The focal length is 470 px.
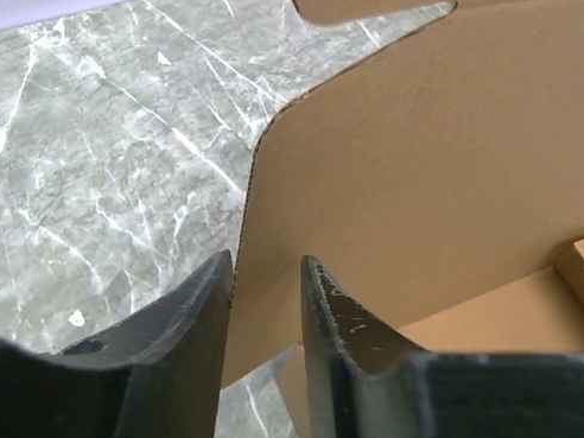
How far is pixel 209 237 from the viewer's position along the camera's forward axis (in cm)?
33.6

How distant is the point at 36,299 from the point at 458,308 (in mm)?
281

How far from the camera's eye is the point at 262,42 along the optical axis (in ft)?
1.557

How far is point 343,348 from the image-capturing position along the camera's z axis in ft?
0.254

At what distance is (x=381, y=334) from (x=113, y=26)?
1.454ft

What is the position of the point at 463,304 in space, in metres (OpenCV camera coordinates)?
(0.123, 0.061, 0.335)

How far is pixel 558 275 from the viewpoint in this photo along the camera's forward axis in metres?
0.358

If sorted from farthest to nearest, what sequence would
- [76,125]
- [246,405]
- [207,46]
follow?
[207,46], [76,125], [246,405]

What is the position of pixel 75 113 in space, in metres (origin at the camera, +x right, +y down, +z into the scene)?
(-0.174, -0.085, 0.367)

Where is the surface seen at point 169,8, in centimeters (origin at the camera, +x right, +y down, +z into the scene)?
(-12.6, -21.5, 46.7)

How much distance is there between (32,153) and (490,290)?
0.353 meters

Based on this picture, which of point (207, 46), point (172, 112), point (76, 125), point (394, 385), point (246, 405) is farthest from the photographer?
point (207, 46)

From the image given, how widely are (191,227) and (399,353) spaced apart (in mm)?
276

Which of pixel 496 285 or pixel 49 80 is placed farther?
pixel 49 80

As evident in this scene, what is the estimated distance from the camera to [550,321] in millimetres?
341

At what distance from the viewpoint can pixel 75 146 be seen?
1.147ft

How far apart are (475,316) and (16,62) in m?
0.417

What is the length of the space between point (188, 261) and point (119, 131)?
0.421 feet

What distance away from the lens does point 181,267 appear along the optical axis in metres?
0.317

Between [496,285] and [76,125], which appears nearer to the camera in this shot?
[496,285]

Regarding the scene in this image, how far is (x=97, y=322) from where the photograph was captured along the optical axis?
0.284 m

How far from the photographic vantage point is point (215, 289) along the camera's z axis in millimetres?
113

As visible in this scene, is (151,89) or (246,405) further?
(151,89)
